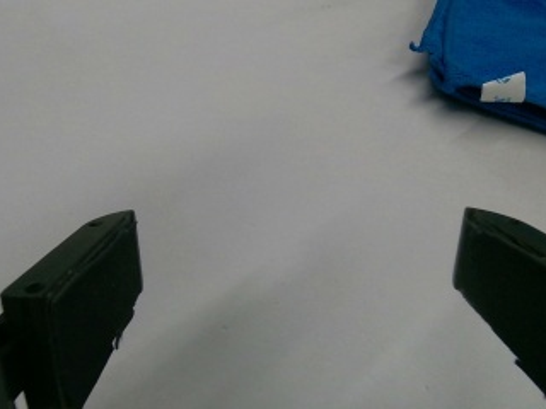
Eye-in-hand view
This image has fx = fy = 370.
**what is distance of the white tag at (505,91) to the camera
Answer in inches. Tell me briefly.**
8.3 inches or so.

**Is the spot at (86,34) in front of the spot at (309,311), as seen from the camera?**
No.

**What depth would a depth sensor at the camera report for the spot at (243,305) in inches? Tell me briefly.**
Looks like 5.5 inches.

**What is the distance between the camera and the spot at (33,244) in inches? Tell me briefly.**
5.8 inches.

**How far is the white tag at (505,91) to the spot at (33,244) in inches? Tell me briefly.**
About 9.9 inches, straight-line.

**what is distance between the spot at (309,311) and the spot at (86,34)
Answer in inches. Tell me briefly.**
Estimated: 9.1 inches.

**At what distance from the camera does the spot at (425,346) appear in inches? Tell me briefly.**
The depth is 5.4 inches.

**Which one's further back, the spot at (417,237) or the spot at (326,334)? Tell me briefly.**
The farther one is the spot at (417,237).

